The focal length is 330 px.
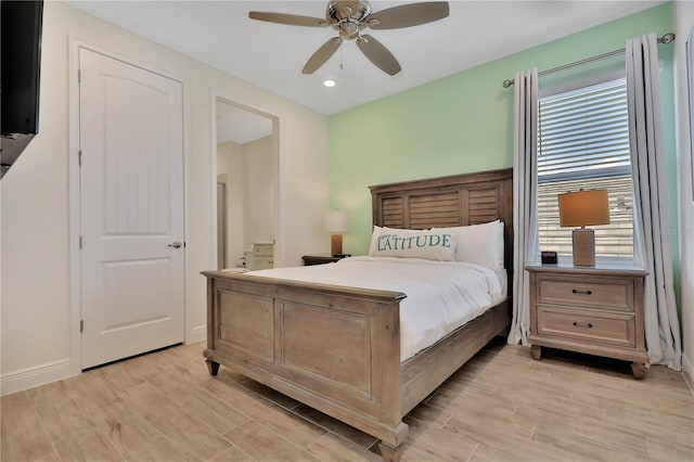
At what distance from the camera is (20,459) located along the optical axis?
4.77 feet

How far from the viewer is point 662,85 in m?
2.47

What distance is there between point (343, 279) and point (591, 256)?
75.1 inches

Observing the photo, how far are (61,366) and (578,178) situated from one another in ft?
14.1

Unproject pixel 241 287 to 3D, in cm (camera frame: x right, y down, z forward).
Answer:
(-69, 37, 215)

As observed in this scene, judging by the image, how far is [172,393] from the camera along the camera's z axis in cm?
206

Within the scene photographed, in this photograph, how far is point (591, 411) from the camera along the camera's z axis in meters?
1.78

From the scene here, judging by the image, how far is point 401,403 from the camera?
1463mm

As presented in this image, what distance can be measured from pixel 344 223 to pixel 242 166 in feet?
9.91

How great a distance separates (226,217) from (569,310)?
18.5 feet

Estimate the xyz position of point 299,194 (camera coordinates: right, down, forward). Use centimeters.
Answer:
(-61, -47, 429)

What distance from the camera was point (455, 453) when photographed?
1.45m

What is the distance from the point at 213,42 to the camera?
9.64ft

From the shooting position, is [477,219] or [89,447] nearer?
[89,447]

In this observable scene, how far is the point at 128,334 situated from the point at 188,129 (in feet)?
6.10

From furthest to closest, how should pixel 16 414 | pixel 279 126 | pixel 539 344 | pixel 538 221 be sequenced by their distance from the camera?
pixel 279 126, pixel 538 221, pixel 539 344, pixel 16 414

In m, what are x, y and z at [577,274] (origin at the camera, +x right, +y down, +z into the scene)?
(1.66, 0.32, 2.38)

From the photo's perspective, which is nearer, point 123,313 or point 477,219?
point 123,313

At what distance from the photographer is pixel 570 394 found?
198cm

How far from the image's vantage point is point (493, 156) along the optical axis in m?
3.25

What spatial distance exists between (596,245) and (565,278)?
605 mm

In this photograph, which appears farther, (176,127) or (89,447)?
(176,127)

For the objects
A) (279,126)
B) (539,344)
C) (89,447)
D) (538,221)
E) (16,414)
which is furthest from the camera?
(279,126)
